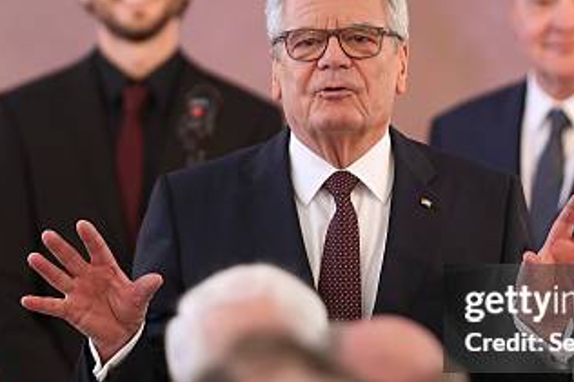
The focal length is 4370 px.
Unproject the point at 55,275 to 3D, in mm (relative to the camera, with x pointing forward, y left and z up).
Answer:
(6286, 333, -121)

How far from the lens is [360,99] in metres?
7.02

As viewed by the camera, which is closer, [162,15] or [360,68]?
[360,68]

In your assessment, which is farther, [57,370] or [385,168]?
[57,370]

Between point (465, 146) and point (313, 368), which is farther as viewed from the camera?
point (465, 146)

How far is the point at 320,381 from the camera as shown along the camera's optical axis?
3916 millimetres

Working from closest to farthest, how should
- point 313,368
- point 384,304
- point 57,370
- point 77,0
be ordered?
point 313,368
point 384,304
point 57,370
point 77,0

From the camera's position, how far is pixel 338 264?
687 cm

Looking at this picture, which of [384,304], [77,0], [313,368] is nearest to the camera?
[313,368]

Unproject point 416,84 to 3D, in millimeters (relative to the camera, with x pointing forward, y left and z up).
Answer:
(14597, -434, 355)

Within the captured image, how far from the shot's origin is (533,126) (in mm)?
10798

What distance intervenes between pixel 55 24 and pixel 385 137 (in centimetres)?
742

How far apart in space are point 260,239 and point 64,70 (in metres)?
4.67

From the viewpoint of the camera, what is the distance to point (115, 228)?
10.7 metres

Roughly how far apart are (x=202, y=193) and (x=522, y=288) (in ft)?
3.00

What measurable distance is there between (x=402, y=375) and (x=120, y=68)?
23.8 ft

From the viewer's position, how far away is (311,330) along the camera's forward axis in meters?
4.48

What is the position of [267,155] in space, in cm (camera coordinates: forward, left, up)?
(717, 3, 6)

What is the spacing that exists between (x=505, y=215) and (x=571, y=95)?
378 centimetres

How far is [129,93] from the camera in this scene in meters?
11.3

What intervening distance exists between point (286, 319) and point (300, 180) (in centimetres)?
260

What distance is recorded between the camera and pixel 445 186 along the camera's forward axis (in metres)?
7.08

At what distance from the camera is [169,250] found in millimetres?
6862
